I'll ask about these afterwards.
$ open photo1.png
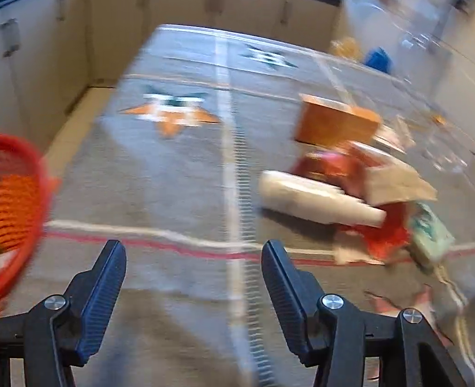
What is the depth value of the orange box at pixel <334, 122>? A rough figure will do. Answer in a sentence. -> The orange box at pixel <334, 122> is at a depth of 30 centimeters.
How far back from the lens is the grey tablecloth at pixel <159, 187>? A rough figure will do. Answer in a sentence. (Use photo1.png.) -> The picture puts the grey tablecloth at pixel <159, 187> at a depth of 22 centimeters.
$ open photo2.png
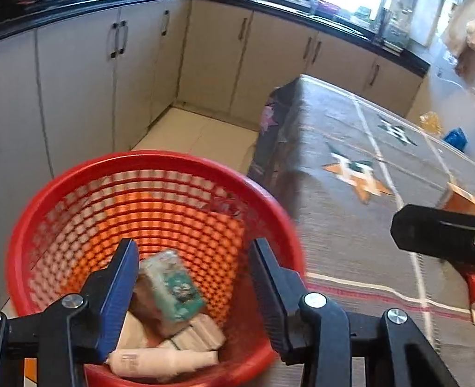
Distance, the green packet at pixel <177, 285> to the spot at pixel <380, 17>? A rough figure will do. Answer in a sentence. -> The real-world distance between the green packet at pixel <177, 285> and the spot at pixel <380, 17> is approximately 217 centimeters.
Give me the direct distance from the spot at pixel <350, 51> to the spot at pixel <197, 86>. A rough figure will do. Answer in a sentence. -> The real-world distance between the spot at pixel <350, 51> and the spot at pixel <197, 86> is approximately 95 centimeters.
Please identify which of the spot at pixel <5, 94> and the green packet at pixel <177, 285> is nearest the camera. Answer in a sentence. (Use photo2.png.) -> Of the spot at pixel <5, 94> and the green packet at pixel <177, 285>, the one in front from the camera's view is the green packet at pixel <177, 285>.
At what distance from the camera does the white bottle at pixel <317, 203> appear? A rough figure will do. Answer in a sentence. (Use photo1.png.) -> The estimated depth of the white bottle at pixel <317, 203> from the camera is 21 centimeters.
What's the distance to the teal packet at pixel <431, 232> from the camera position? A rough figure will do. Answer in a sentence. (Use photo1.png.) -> The range from the camera to the teal packet at pixel <431, 232> is 23 centimeters.
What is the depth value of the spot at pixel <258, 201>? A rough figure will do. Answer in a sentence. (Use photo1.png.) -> The picture puts the spot at pixel <258, 201> at a depth of 23 centimeters.
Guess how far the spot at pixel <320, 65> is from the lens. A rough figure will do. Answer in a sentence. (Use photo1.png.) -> The spot at pixel <320, 65> lies at roughly 52 centimeters from the camera.
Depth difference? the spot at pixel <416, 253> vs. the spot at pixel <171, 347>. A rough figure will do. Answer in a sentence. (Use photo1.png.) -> The spot at pixel <416, 253> sits deeper in the scene than the spot at pixel <171, 347>, by 8 centimeters.
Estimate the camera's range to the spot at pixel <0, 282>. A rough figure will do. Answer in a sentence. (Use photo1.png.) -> The estimated depth of the spot at pixel <0, 282> from the camera is 12 centimeters.
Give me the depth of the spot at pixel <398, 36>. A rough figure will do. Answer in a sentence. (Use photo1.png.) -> The camera depth at the spot at pixel <398, 36> is 86 centimeters.
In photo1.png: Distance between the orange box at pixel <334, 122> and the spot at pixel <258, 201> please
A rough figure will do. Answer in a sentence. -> A string stretched from the orange box at pixel <334, 122> to the spot at pixel <258, 201> would measure 14 centimeters.
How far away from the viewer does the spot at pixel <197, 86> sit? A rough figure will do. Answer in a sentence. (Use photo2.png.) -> Seen from the camera, the spot at pixel <197, 86> lies at a depth of 167 centimeters.
